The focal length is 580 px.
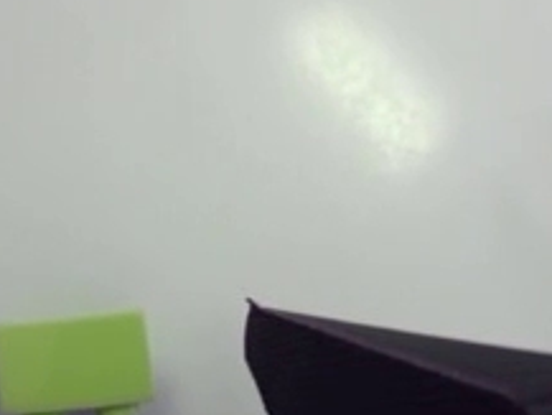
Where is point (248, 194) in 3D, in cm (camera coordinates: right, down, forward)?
(-0.8, -0.3, 15.6)

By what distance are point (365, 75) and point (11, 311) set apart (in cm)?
12.2

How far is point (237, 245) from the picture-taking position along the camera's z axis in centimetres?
15.3

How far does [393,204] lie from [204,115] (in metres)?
0.060

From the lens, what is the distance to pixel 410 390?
69 millimetres

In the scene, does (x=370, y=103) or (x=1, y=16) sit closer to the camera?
(x=1, y=16)

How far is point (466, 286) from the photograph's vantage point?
170 mm

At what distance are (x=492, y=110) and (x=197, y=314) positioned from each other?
0.117 meters

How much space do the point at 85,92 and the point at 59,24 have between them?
2.3 cm

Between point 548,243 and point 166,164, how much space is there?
130 millimetres

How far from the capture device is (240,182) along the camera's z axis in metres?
0.156

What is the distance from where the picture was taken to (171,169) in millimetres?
152

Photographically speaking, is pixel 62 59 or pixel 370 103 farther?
pixel 370 103

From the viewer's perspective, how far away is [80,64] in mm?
150

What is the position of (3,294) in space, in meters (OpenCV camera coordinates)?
(-0.068, 0.023, 0.134)

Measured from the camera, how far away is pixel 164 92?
15.5 cm

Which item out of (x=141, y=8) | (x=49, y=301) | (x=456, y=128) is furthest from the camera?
(x=456, y=128)

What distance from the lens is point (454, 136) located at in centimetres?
17.9

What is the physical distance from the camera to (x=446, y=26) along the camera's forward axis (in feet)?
0.614

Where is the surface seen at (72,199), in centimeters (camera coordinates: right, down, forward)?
(-5.3, -0.2, 14.3)

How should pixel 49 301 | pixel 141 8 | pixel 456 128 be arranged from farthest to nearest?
pixel 456 128, pixel 141 8, pixel 49 301

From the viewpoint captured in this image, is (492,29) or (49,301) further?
(492,29)

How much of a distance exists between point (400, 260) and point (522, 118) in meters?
0.072
